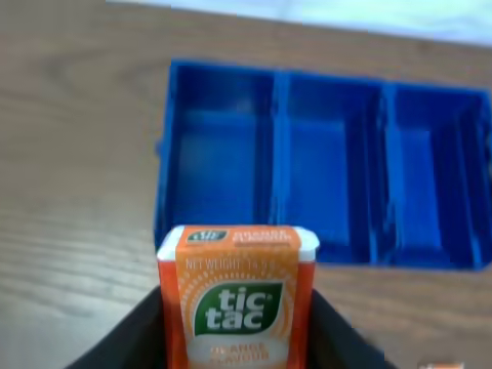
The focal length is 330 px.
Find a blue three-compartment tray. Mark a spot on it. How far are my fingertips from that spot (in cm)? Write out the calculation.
Where the fingertips would meet: at (230, 308), depth ≈ 9.6 cm
Blue three-compartment tray: at (165, 154), depth ≈ 26.2 cm
Forward = object depth - fingertip depth = 26.2 - 9.6 = 16.6 cm
Right of the fingertips ≈ -5.1 cm
Down from the fingertips ≈ -6.0 cm
Straight-line distance = √(forward² + right² + down²) = √(16.6² + (-5.1)² + (-6.0)²) = 18.4 cm
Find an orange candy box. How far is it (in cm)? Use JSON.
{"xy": [237, 287], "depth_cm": 7.1}
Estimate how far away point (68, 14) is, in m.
0.38
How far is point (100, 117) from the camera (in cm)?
35.0
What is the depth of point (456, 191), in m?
0.32
